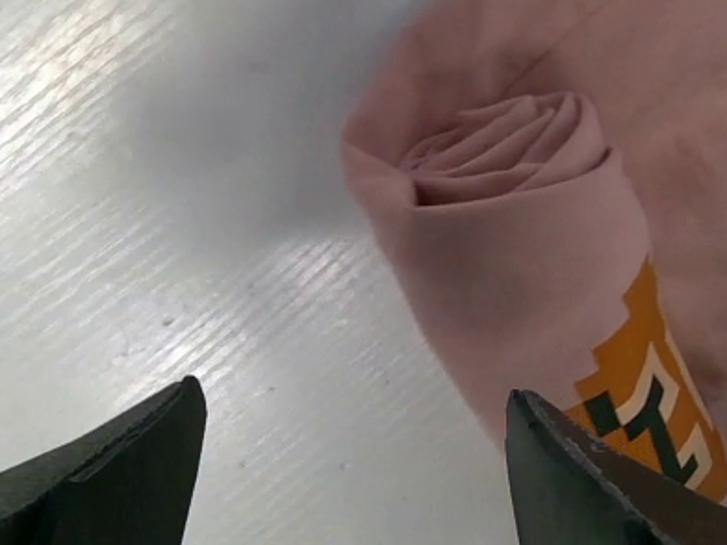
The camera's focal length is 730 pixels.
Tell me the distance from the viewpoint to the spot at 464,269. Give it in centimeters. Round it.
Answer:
Close to 18 cm.
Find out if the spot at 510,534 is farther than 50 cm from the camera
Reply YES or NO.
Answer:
NO
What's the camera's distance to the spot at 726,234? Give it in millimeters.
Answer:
The spot at 726,234 sits about 238 mm away.
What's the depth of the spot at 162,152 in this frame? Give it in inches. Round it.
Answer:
I'd say 8 in.
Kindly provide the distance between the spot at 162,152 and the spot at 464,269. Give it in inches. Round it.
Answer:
About 3 in apart.
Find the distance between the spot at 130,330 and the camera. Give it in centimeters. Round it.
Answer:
The camera is 21 cm from the spot at 130,330.
